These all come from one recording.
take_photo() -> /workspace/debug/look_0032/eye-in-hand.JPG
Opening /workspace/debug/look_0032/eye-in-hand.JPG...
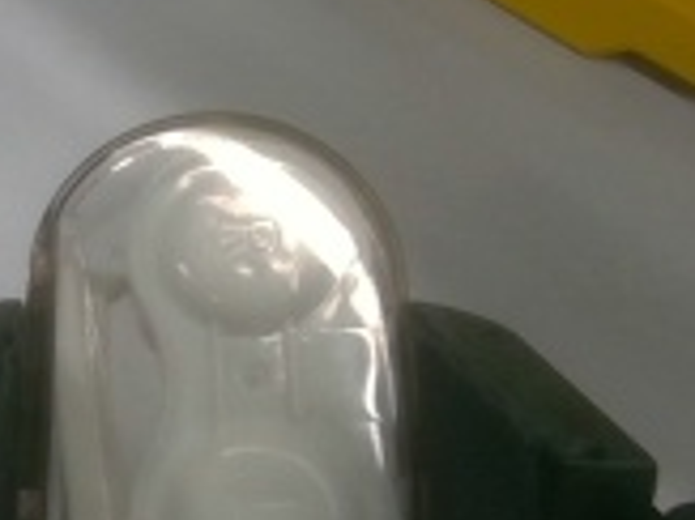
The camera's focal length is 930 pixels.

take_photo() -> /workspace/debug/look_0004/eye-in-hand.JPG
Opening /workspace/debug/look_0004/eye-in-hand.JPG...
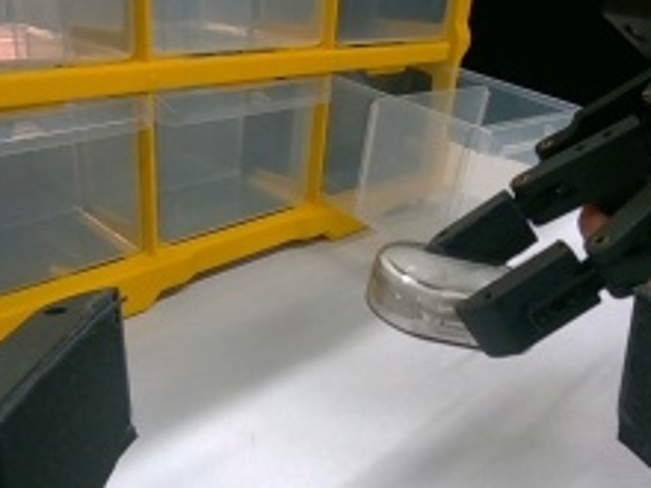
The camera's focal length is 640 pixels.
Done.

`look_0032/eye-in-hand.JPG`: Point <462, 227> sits 20.8 cm from the camera.
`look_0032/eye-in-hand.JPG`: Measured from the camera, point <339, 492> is 7.9 cm away.
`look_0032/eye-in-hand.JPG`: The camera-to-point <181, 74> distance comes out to 22.3 cm.
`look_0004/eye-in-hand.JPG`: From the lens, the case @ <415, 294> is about 20.5 cm away.
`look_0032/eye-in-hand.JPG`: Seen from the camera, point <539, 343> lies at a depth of 19.4 cm.
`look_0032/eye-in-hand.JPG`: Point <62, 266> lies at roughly 8.3 cm from the camera.
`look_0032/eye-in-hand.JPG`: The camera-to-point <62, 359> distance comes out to 8.1 cm.
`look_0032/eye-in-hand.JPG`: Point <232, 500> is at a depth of 7.7 cm.
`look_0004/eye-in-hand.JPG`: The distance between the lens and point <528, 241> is 24.6 cm.
